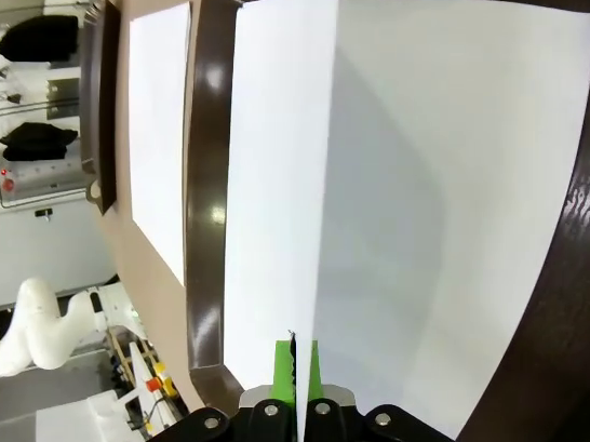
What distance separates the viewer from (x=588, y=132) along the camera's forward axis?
3.55 inches

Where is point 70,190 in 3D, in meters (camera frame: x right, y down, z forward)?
(-2.676, -0.397, 4.138)

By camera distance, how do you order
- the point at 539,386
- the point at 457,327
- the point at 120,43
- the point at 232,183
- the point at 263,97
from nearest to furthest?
the point at 539,386, the point at 457,327, the point at 263,97, the point at 232,183, the point at 120,43

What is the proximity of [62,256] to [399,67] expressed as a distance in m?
5.189

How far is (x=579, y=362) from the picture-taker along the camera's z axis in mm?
98

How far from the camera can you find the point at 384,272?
167mm

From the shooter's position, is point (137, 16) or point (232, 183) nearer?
point (232, 183)

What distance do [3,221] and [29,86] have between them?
1627 mm

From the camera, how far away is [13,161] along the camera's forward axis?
354.2 cm

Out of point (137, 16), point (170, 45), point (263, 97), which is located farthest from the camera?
point (137, 16)

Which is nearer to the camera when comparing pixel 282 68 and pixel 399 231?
pixel 399 231

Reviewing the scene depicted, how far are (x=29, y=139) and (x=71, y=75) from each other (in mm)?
817

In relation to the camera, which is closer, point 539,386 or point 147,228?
point 539,386

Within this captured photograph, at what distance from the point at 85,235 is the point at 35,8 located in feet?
9.245

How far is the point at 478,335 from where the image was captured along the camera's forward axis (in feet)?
0.430

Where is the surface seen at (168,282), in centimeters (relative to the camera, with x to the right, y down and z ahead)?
(-15.8, 7.5, 46.5)

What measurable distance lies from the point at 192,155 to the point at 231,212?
50mm

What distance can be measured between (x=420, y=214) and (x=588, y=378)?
0.088 meters

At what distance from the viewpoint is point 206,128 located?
0.261m

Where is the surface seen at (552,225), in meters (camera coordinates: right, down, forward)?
(0.080, 0.000, 0.103)

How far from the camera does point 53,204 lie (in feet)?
13.341

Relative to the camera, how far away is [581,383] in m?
0.097

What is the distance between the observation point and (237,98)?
0.248 meters
